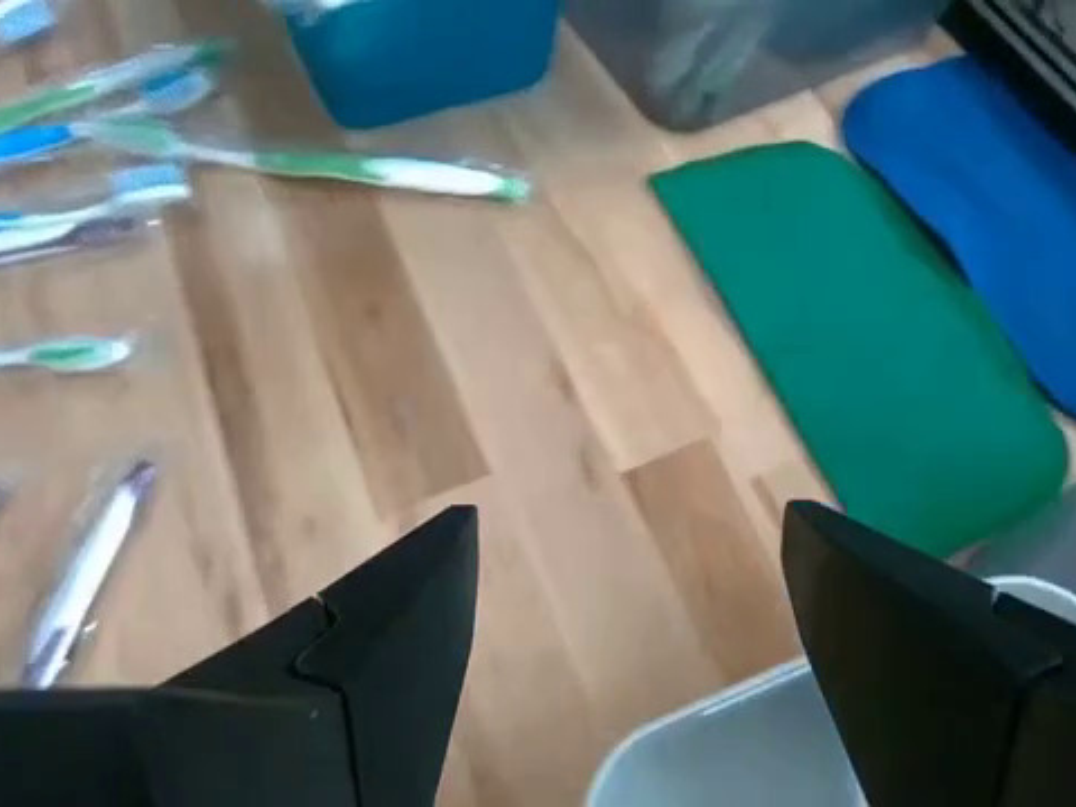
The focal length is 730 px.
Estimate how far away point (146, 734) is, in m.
0.035
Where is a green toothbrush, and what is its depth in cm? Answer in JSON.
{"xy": [140, 135], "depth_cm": 32.6}
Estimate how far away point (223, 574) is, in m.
0.246
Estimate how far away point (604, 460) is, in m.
0.271
